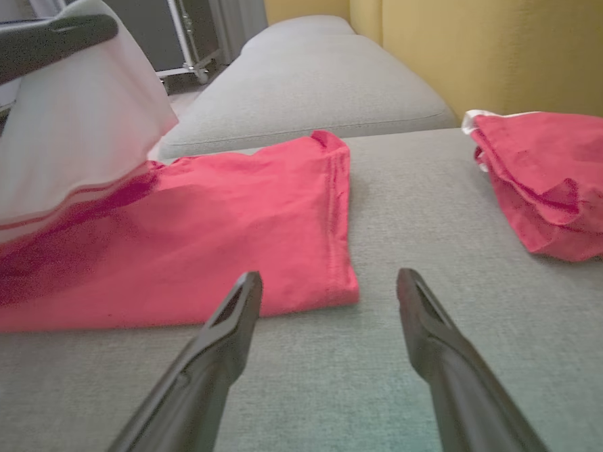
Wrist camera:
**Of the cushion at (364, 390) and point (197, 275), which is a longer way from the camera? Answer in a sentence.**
Point (197, 275) is the farther one.

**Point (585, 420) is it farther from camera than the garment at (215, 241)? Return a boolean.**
false

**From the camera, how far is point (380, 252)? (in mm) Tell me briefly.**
Estimated at 211 millimeters.

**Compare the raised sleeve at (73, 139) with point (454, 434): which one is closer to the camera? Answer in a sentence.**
Point (454, 434) sits closer.

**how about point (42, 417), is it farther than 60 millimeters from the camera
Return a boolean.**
true

